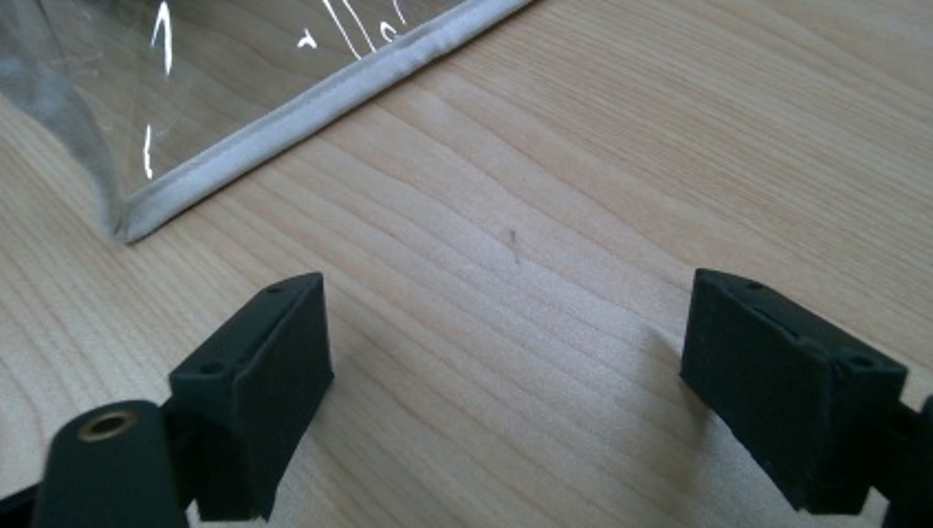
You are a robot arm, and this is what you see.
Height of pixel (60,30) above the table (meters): 0.000
